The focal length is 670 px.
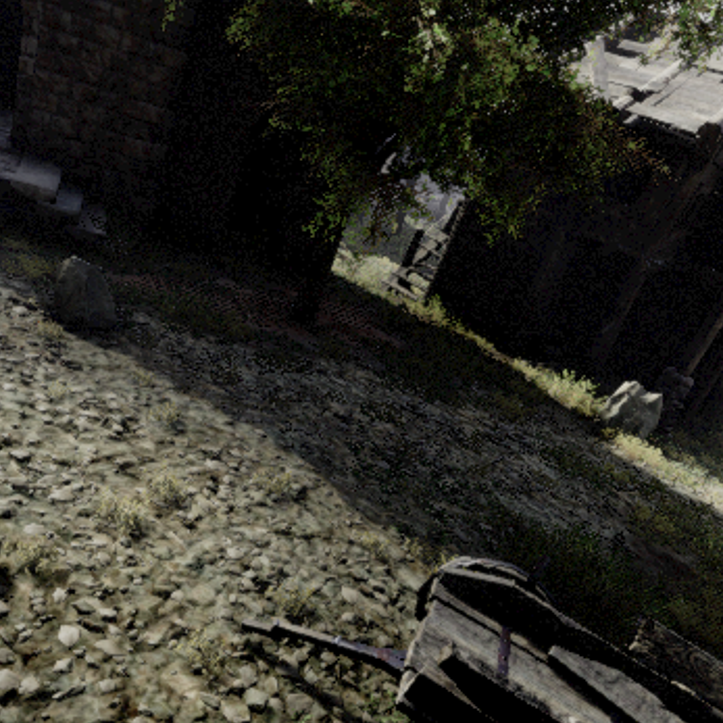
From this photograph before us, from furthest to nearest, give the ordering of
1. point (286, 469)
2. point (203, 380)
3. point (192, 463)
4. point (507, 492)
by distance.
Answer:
1. point (507, 492)
2. point (203, 380)
3. point (286, 469)
4. point (192, 463)

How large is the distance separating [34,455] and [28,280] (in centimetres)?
567

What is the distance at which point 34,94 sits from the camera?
14.5m

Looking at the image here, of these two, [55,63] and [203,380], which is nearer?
[203,380]

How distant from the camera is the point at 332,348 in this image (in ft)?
44.3

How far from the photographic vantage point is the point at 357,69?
9546 millimetres

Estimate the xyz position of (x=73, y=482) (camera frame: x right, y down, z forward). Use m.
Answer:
(-2.73, 1.15, 6.02)

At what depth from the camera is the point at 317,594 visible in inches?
235

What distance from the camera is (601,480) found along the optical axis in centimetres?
1255

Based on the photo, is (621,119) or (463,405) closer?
(463,405)

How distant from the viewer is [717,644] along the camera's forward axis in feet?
27.8

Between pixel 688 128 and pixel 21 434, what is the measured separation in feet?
52.5

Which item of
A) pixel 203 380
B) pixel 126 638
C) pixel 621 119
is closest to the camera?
pixel 126 638

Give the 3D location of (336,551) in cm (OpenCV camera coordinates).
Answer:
(-28, 199, 680)

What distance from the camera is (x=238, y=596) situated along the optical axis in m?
5.48

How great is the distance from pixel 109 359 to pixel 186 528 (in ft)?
12.4

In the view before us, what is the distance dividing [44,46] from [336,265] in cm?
1256

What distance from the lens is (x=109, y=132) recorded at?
15261 millimetres

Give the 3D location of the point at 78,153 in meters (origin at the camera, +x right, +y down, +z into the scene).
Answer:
(-6.56, -4.75, 15.23)

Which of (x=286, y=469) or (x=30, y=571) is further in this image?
(x=286, y=469)

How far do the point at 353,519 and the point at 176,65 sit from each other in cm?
1197

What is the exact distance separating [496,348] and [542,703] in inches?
641

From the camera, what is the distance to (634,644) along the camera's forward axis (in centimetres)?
522
